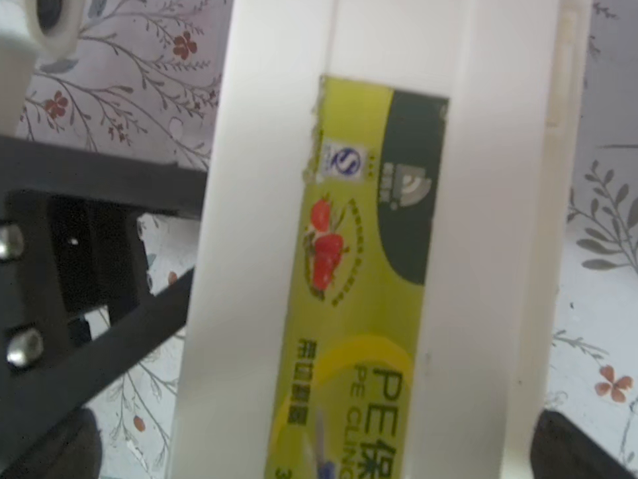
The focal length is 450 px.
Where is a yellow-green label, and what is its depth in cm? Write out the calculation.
Location: (345, 374)
Endpoints: (285, 333), (415, 350)
Size in pixels = sqrt((415 - 285)^2 + (350 - 333)^2) = 131 px
Physical size ≈ 2.8 cm
Depth = focal length * physical size / size in pixels = 450 * 2.8 / 131 = 9.6 cm
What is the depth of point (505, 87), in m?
0.096
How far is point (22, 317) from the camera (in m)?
0.089
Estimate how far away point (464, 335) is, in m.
0.095
